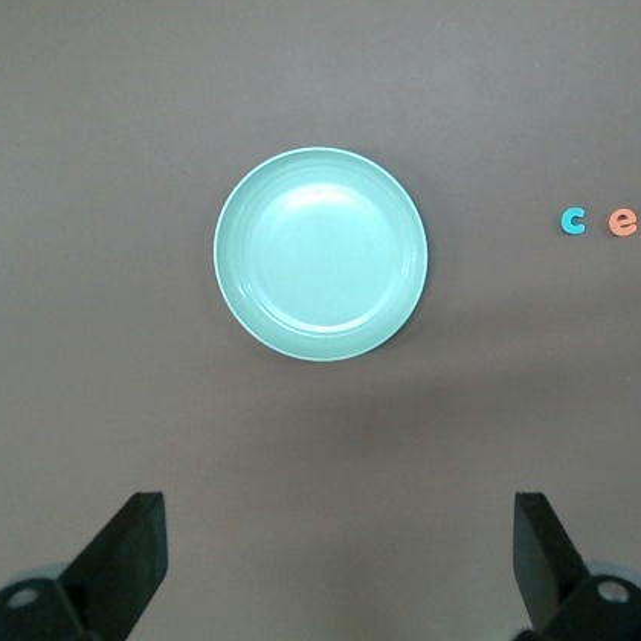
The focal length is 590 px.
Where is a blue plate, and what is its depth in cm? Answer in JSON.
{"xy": [321, 244], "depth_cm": 55.9}
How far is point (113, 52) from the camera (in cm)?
54.6
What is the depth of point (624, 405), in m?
0.576
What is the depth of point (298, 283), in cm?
56.4
